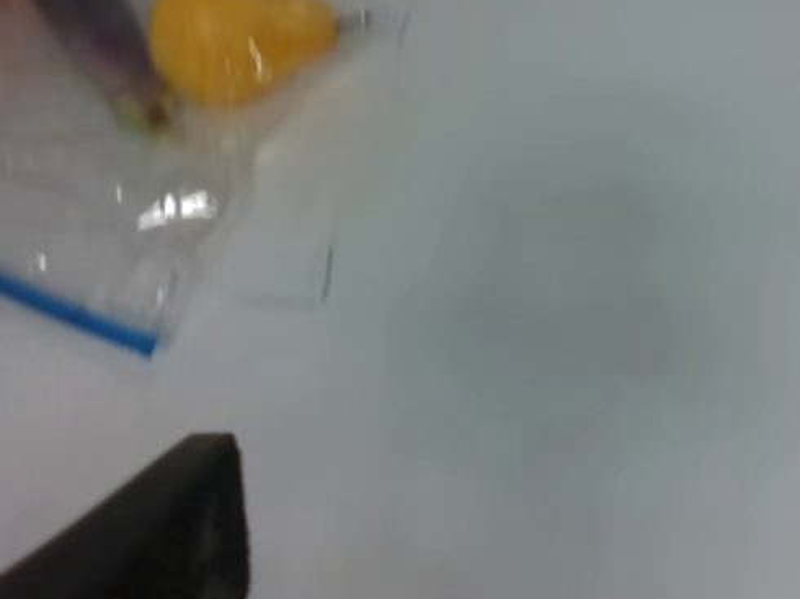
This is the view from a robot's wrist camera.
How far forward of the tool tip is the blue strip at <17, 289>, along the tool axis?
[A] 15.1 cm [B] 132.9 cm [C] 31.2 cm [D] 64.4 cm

C

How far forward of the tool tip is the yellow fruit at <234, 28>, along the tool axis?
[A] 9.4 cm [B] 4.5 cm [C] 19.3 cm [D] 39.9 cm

D

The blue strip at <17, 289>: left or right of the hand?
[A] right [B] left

B

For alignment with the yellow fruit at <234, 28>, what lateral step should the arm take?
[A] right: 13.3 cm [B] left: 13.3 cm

B

